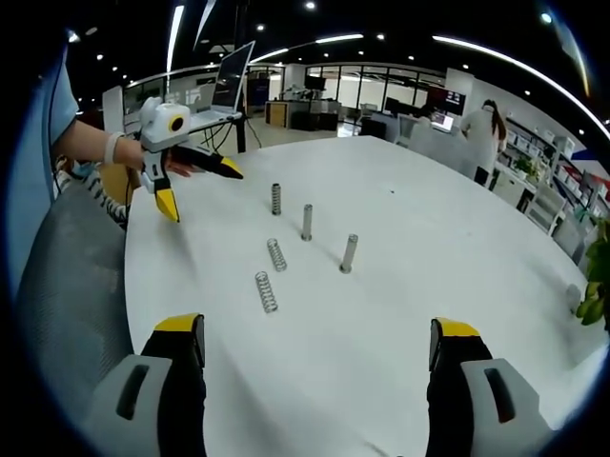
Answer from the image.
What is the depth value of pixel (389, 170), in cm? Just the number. 60.2
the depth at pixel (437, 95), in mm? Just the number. 2204
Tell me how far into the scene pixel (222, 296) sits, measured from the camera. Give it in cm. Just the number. 22.0
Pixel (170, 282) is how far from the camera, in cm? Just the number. 22.2
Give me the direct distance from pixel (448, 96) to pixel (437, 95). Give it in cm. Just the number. 21.3
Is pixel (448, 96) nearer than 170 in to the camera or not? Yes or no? Yes
